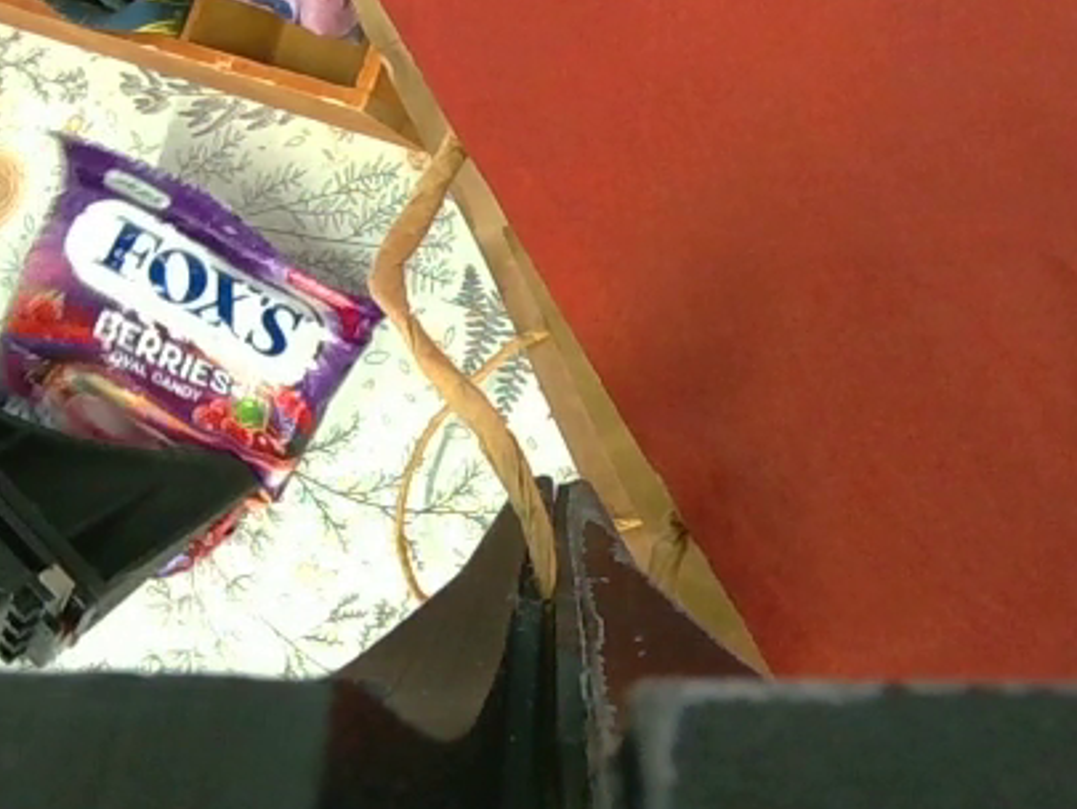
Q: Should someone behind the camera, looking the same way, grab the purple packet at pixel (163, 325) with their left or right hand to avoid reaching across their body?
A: left
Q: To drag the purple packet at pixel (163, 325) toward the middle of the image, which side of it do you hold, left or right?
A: right
